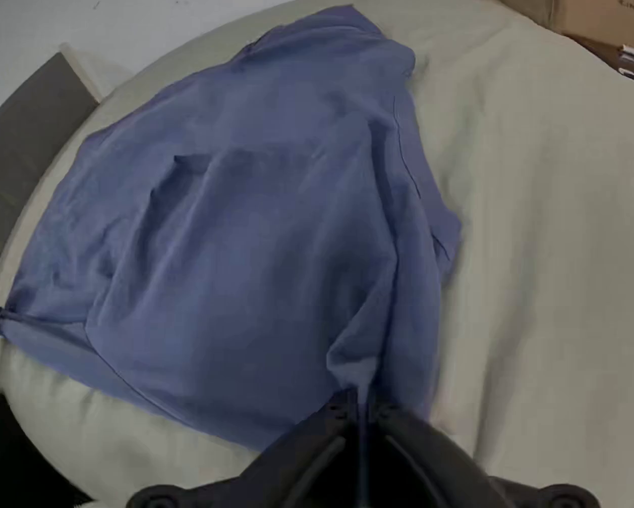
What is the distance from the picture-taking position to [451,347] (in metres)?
0.11

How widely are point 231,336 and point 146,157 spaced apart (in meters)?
0.24

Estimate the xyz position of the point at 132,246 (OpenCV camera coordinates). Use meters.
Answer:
(-0.164, -0.009, 0.224)

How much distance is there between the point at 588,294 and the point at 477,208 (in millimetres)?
78

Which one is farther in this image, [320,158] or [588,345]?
[320,158]

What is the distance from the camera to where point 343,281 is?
15.1cm

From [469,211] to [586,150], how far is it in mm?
125

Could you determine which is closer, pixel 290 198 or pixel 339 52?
pixel 290 198

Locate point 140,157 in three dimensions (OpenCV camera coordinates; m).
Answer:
(-0.207, -0.113, 0.286)

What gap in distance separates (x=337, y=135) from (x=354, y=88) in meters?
0.06

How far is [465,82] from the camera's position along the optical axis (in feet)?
0.69

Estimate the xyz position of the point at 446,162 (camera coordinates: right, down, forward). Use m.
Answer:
(0.081, -0.060, 0.164)

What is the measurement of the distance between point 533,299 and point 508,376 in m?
0.04

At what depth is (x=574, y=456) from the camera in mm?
65

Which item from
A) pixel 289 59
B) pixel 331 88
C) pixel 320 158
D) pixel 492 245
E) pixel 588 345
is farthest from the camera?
pixel 289 59

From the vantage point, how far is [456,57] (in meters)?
0.24

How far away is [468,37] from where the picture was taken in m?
0.27

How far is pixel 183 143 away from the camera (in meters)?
0.26

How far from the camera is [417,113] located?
200 mm

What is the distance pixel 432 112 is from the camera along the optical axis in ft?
0.64

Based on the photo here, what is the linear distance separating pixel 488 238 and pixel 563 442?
10.8 cm

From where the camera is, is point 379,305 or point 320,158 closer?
point 379,305

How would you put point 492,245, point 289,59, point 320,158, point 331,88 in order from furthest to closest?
1. point 289,59
2. point 331,88
3. point 320,158
4. point 492,245
